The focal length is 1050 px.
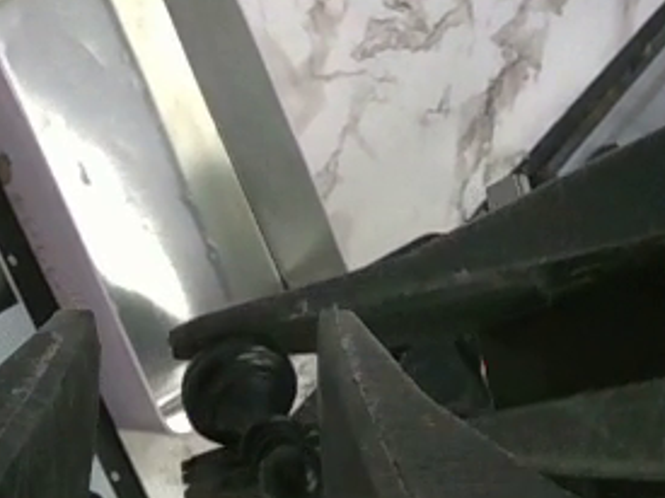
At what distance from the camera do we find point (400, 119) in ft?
1.847

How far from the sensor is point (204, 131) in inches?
18.50

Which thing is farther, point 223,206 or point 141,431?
point 223,206

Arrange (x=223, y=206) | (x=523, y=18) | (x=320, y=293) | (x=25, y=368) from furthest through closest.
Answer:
(x=523, y=18) > (x=223, y=206) > (x=320, y=293) > (x=25, y=368)

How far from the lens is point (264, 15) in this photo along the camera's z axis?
1.659ft

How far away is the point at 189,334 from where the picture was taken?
177 millimetres

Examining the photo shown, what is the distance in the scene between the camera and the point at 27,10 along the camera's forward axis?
0.416 metres

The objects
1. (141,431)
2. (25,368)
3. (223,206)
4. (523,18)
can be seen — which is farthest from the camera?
(523,18)

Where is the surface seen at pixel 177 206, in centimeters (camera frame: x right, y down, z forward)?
(-6.9, -1.9, 45.8)

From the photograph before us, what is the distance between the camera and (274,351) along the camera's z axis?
6.92 inches

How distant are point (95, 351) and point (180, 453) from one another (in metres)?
0.330

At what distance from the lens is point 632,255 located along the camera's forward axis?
18.0 cm

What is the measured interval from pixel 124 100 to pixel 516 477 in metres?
0.380

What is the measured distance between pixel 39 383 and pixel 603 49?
25.21 inches

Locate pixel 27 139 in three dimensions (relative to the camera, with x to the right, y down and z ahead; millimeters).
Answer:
(-110, -40, 370)

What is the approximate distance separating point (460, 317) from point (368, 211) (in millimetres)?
353

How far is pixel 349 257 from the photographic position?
1.737ft

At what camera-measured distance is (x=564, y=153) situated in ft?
2.144

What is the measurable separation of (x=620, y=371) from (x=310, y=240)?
284 mm

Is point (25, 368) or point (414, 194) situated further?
point (414, 194)

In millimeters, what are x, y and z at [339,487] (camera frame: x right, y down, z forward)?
(0, 20, 92)
